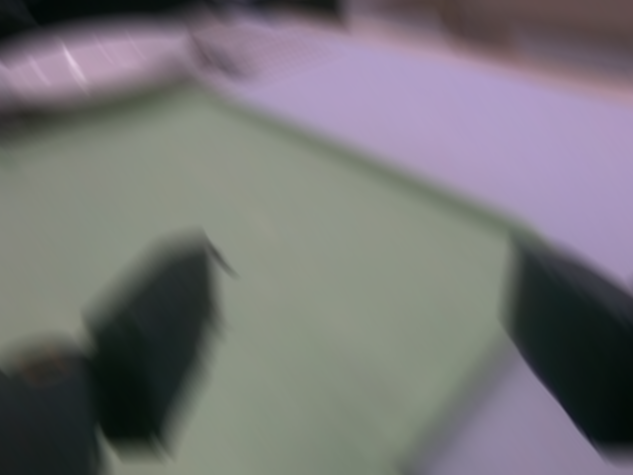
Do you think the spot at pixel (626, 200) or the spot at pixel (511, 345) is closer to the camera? the spot at pixel (511, 345)
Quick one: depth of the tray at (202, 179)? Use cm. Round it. 31 centimeters
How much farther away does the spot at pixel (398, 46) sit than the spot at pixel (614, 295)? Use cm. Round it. 43 centimeters
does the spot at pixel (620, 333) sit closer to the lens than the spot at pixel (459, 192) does yep
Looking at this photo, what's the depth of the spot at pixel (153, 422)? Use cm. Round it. 7 centimeters
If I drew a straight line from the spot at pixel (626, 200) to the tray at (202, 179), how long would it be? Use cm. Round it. 29 centimeters
